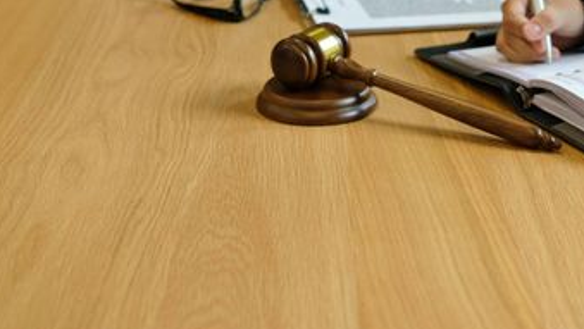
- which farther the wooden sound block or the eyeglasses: eyeglasses
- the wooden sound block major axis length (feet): 0.3
